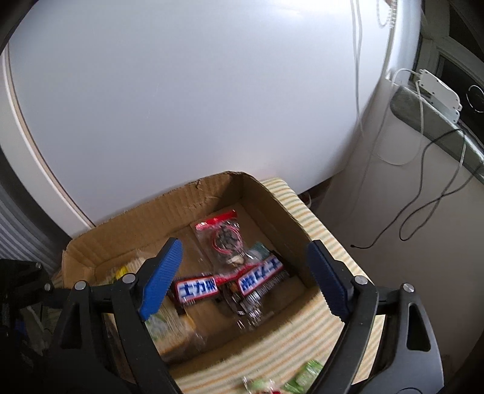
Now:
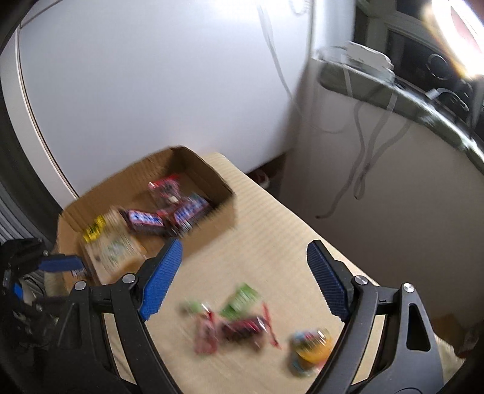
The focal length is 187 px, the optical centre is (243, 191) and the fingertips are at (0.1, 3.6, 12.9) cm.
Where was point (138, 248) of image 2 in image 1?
[187, 328]
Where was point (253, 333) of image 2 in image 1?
out of view
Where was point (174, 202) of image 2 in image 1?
[237, 263]
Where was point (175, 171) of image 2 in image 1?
[230, 204]
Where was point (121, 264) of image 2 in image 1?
[163, 346]
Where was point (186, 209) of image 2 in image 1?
[255, 275]
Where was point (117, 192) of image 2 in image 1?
[145, 226]
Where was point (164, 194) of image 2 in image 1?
[221, 248]
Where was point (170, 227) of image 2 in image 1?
[230, 295]
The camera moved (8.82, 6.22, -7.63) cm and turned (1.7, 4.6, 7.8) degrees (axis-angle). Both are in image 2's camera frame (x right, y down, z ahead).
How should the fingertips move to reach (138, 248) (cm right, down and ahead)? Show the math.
Same point in image 1: (187, 328)
Lens distortion: too large to triangulate
Estimated depth ≈ 19.7 cm
Right of the camera ≈ -13.0 cm
Down from the camera ≈ 7.0 cm
Offset = (right, down, depth) − fingertips = (-13.0, 7.0, 19.7) − (0.1, 3.6, 12.9) = (-13.1, 3.4, 6.8) cm
Between the fingers? no
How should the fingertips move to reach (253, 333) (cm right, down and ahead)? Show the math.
Same point in image 1: out of view, so can't triangulate
Estimated depth ≈ 14.1 cm
Right of the camera ≈ 1.0 cm
Down from the camera ≈ 13.6 cm
Offset = (right, down, depth) − fingertips = (1.0, 13.6, 14.1) − (0.1, 3.6, 12.9) = (0.9, 10.0, 1.2) cm
Between the fingers? no
